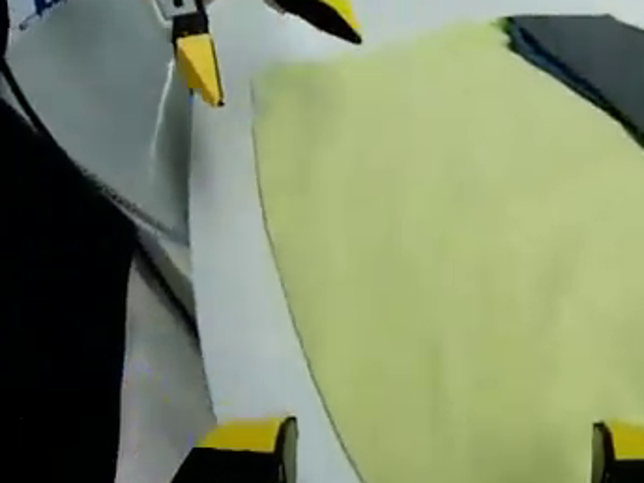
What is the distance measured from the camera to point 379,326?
161 millimetres

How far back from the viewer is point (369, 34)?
33.9cm

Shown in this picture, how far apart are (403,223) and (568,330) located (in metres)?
0.09

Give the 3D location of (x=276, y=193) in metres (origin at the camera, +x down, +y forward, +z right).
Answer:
(-0.027, 0.228, -0.027)

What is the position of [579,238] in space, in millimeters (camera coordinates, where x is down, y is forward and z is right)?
(-1, 157, 119)

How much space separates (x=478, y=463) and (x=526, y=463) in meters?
0.02

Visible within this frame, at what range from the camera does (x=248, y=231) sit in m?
0.22

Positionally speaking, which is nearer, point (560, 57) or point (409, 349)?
point (409, 349)

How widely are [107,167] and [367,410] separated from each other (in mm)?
196

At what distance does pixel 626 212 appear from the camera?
0.517 feet

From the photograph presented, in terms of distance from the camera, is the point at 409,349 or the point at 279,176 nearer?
the point at 409,349

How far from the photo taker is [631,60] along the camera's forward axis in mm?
234

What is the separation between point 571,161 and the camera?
7.36 inches

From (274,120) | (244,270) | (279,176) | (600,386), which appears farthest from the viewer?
(274,120)

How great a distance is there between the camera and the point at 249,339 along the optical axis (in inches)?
6.89

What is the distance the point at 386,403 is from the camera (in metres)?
0.14

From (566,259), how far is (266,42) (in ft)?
1.18

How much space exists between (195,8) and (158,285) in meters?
0.17

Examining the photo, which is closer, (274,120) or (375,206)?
(375,206)

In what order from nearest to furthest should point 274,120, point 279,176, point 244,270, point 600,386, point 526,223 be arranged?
point 600,386 < point 526,223 < point 244,270 < point 279,176 < point 274,120

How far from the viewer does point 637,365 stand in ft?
0.38

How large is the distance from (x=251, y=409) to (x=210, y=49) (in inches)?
7.71

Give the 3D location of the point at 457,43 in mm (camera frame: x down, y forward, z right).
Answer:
(-169, 292, 106)
